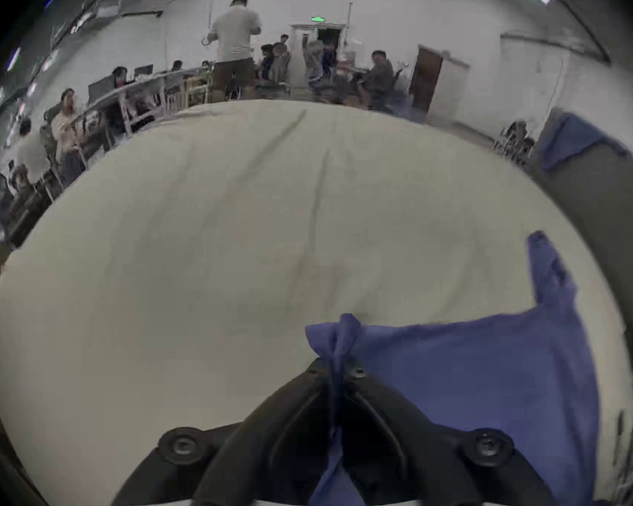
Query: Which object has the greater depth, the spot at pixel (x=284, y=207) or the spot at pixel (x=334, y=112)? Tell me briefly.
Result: My answer is the spot at pixel (x=334, y=112).
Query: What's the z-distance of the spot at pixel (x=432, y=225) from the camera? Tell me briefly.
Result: The camera is 11.3 inches from the spot at pixel (x=432, y=225).
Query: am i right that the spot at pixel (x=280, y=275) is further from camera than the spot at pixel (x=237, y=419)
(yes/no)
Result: yes
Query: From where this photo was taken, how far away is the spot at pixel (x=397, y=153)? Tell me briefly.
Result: 18.3 inches from the camera.
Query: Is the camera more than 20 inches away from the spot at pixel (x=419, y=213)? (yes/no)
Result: no
